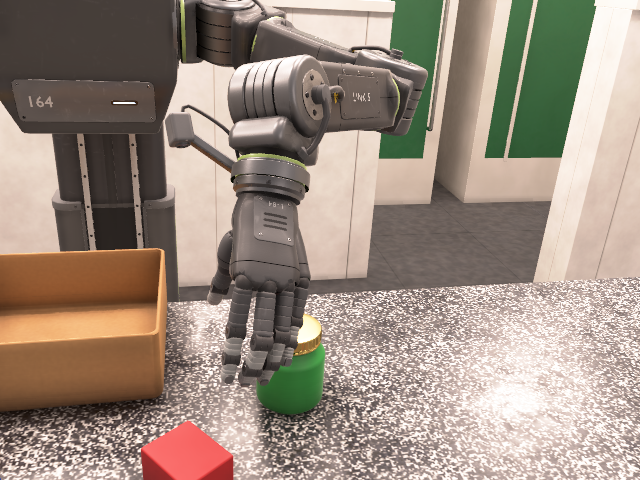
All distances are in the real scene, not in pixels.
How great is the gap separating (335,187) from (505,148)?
5.361ft

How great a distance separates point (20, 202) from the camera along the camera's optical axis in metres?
2.33

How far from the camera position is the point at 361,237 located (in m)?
2.72

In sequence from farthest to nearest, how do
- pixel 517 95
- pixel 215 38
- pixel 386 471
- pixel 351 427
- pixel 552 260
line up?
pixel 517 95, pixel 552 260, pixel 215 38, pixel 351 427, pixel 386 471

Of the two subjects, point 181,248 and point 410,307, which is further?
point 181,248

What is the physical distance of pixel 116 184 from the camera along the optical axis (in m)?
1.12

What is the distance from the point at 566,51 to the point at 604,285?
10.151ft

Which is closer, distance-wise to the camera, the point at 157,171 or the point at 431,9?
the point at 157,171

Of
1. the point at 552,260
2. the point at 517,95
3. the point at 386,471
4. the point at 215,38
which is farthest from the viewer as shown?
the point at 517,95

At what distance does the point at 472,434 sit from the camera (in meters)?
0.59

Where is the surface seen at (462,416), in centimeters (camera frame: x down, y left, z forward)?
(18.3, -14.8, 61.3)

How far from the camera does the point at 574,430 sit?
0.60 metres

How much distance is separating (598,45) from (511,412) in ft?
6.58

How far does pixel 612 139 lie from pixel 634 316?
162.9cm

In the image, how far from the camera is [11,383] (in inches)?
22.33

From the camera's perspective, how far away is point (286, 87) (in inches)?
18.29

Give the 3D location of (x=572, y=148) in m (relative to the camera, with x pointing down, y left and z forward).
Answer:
(-0.367, -1.014, 2.377)

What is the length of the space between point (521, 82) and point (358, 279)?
1.73m

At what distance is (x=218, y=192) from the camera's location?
248.7cm

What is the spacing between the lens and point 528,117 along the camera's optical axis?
3686mm

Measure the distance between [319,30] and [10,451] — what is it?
205.1cm

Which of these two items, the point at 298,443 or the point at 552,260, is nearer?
the point at 298,443

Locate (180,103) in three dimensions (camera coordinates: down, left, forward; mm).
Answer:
(-532, 543, 2306)
